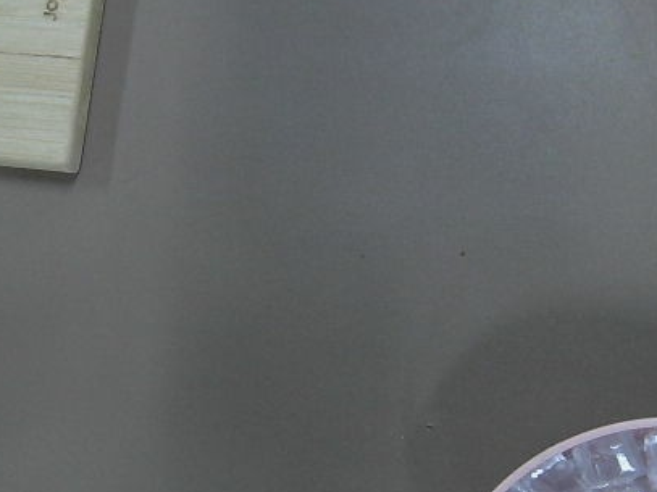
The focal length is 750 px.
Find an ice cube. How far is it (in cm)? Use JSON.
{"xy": [609, 462], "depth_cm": 31.7}
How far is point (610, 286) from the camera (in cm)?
39.3
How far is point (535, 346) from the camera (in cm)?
39.8
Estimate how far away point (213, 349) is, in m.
0.426
